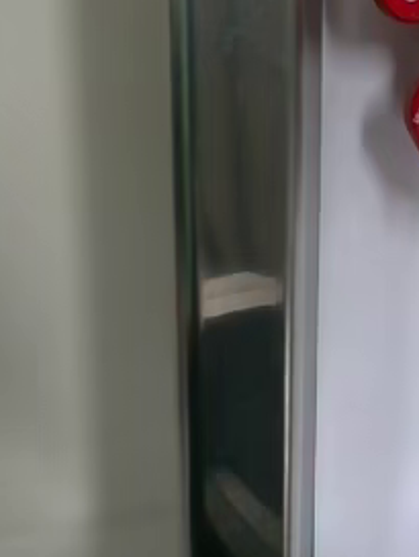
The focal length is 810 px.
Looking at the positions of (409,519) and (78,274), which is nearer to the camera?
(78,274)

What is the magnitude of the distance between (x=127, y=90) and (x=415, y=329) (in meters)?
0.055

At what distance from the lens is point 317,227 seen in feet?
0.361

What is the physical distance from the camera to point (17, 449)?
115 mm

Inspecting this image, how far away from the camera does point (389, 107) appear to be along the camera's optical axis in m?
0.106

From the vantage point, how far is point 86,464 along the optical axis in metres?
0.117

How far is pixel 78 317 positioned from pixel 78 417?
1.5 centimetres

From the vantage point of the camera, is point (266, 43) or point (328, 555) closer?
point (266, 43)

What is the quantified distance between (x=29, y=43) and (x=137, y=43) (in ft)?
0.043

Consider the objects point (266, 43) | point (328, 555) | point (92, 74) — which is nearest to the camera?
point (266, 43)

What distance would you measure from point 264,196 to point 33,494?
2.58 inches

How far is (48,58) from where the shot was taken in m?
0.097

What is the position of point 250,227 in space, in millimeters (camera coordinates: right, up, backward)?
(4, 5, -74)

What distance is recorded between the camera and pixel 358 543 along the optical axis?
0.426 ft

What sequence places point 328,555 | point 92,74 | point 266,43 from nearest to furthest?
point 266,43
point 92,74
point 328,555

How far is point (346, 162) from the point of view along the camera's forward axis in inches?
4.26

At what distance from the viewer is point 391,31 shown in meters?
0.104

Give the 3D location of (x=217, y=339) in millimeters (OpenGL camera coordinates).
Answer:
(1, -6, -77)

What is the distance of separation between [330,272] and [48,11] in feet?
0.168

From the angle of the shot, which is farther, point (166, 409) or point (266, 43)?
point (166, 409)

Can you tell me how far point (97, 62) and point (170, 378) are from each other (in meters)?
0.045

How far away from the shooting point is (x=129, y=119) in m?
0.102

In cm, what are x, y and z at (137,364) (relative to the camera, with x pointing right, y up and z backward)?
(-1.0, -1.2, -11.3)
